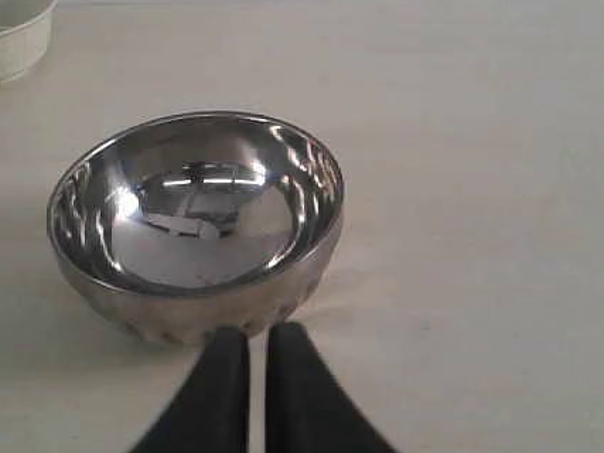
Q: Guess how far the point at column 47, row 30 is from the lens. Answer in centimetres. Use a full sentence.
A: From the viewpoint of this photo, the point at column 47, row 30 is 53.6 cm away.
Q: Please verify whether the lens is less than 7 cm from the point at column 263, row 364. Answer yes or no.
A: No.
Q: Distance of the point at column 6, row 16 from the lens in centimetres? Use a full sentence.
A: The photo places the point at column 6, row 16 at a depth of 56.9 cm.
